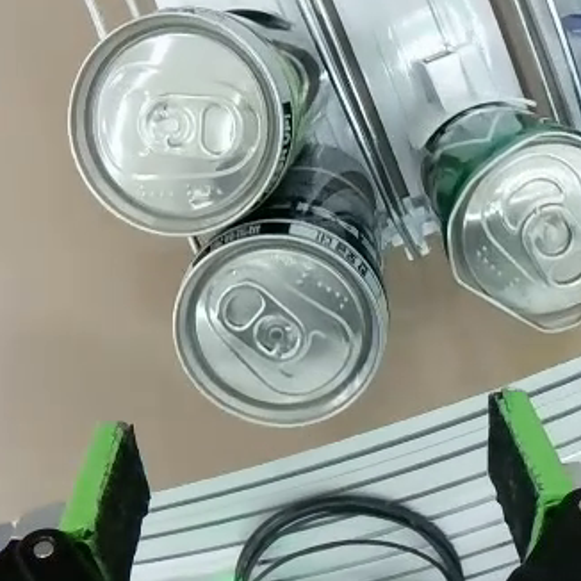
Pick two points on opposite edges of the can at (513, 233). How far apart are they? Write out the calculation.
True size ~ 4.6 cm
Opposite edges: (479, 294), (572, 132)
Apparent size = sqrt((572 - 479)**2 + (294 - 132)**2) = 187 px
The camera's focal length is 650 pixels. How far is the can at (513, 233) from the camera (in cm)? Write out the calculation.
Distance = focal length * true size / apparent size = 650 * 4.6 / 187 = 16.0 cm
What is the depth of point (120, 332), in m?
0.328
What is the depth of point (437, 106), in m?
0.260
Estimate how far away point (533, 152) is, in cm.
15.0
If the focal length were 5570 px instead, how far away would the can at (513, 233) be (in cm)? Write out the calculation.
Distance = focal length * true size / apparent size = 5570 * 4.6 / 187 = 137.0 cm
